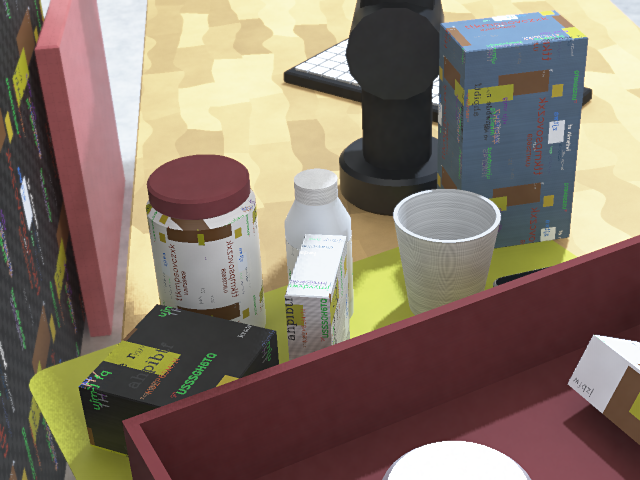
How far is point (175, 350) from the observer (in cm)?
66.2

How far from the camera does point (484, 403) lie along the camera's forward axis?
676 mm

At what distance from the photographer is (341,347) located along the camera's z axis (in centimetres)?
61.5

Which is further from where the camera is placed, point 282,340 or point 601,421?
point 282,340

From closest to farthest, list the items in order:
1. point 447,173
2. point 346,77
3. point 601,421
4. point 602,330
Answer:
point 601,421, point 602,330, point 447,173, point 346,77

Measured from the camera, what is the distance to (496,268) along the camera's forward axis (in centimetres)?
81.6

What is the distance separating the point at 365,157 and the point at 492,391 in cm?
28.6

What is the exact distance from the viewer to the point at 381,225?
2.890 ft

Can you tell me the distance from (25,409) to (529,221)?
0.97m

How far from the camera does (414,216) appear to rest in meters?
0.77

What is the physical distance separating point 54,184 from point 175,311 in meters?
1.36

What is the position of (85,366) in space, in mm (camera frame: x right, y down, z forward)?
(-164, 88, 732)

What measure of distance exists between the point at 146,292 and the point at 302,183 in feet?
0.57

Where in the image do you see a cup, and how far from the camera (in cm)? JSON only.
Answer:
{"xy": [445, 260], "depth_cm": 71.6}

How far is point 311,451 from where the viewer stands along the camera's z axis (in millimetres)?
639

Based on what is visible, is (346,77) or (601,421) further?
(346,77)

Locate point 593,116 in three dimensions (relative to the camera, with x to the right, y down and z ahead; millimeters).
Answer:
(272, -123, 1044)

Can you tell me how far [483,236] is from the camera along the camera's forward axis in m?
0.71
